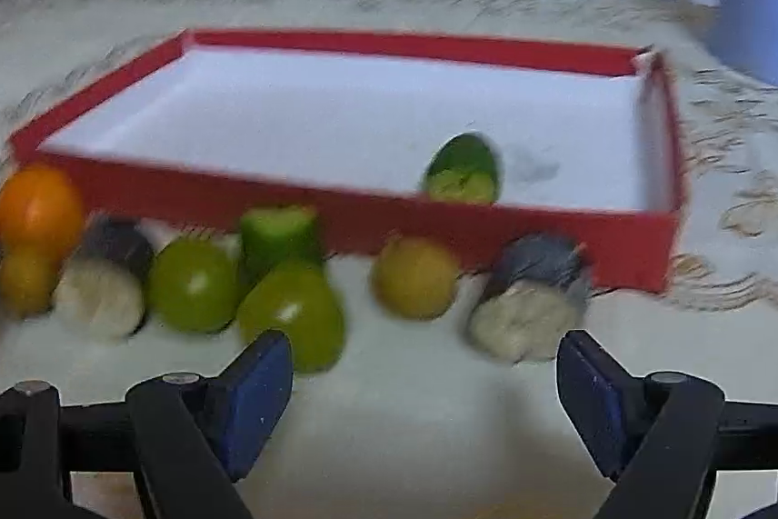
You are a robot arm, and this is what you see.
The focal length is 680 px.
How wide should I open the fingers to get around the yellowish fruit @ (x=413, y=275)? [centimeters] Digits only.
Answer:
2.9
